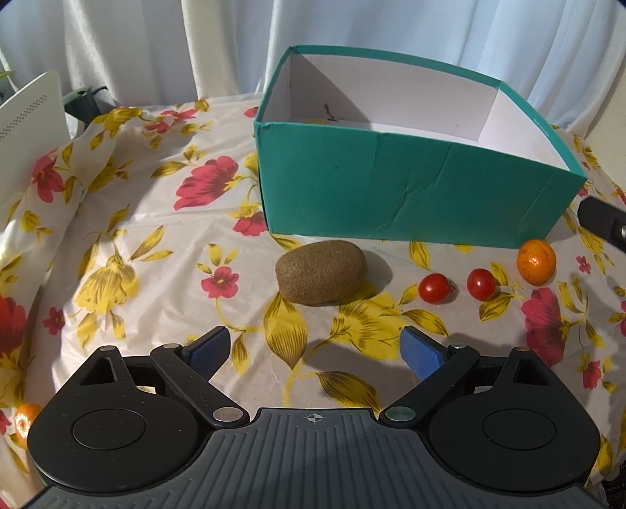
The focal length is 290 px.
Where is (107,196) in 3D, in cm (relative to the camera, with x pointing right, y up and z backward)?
(-24.9, 7.4, -28.5)

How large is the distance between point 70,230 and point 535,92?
0.795m

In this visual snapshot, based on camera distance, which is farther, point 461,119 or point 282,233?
point 461,119

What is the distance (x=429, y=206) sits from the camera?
0.710ft

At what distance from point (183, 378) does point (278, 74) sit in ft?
0.886

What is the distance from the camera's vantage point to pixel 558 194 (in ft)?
0.614

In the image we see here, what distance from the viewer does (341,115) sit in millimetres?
364

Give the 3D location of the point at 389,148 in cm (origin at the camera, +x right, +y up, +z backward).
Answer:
(4.9, 7.0, -17.3)

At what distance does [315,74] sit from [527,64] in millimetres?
406

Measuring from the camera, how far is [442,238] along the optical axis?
0.251 m

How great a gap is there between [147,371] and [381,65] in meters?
0.378

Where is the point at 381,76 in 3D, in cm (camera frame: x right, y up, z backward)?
(8.6, 22.9, -31.1)

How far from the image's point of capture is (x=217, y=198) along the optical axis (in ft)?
0.919

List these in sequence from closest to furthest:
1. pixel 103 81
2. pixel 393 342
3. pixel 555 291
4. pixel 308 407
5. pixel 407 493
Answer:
pixel 407 493, pixel 308 407, pixel 393 342, pixel 555 291, pixel 103 81

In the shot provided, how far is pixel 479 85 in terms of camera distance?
29.5 cm

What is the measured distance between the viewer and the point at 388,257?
0.246 metres

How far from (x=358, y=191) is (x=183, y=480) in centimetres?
20.0

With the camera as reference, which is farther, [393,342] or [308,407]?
[393,342]

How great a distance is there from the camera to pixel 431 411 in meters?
0.060

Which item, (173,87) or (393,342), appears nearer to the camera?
(393,342)

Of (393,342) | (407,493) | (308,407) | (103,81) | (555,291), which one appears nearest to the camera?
(407,493)

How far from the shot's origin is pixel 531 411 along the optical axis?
0.049 metres

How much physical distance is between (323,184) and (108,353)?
0.172 m
